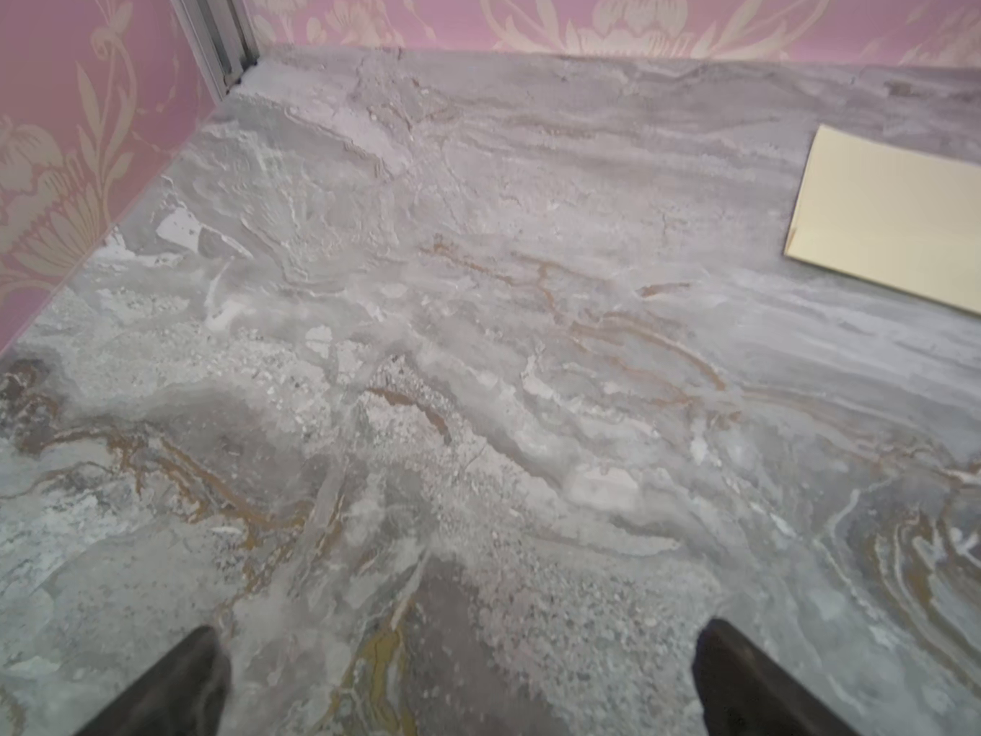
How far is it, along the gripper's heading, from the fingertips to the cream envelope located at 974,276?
134 mm
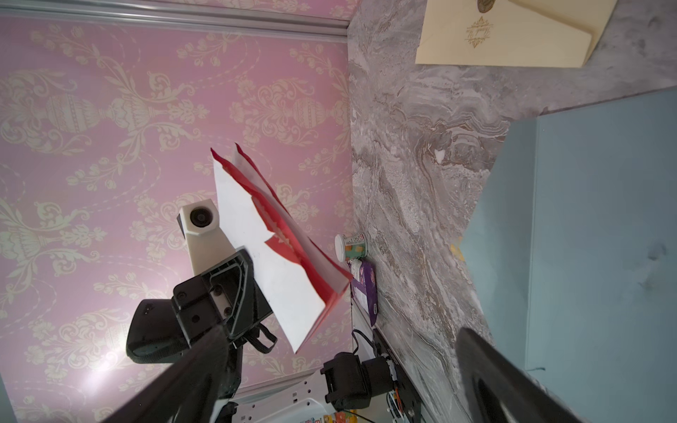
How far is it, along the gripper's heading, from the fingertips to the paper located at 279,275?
55 mm
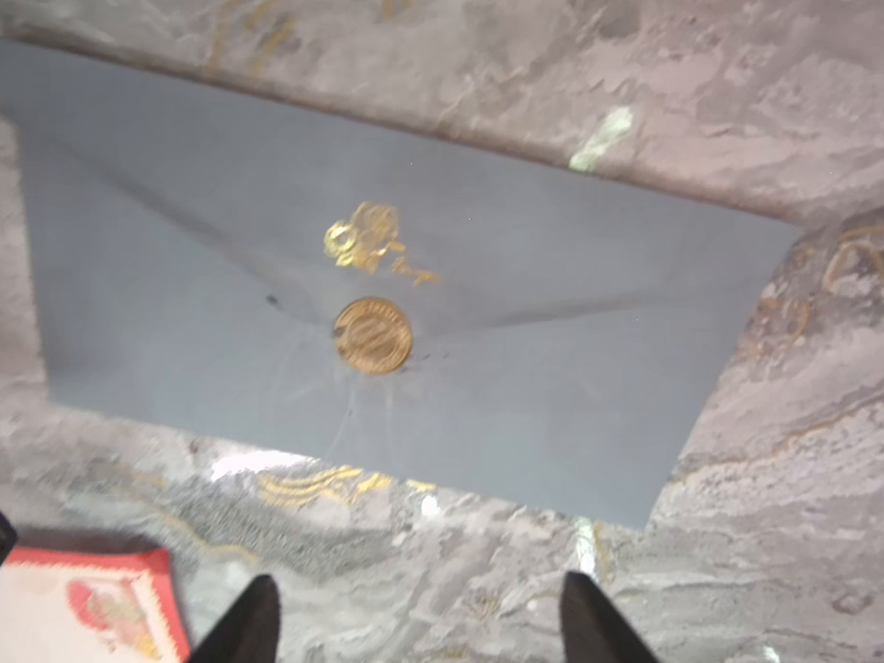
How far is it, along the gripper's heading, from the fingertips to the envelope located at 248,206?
77 mm
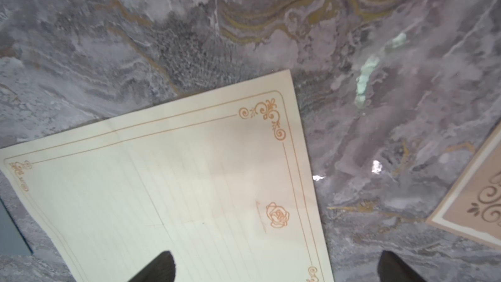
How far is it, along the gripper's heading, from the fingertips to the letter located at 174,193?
44 mm
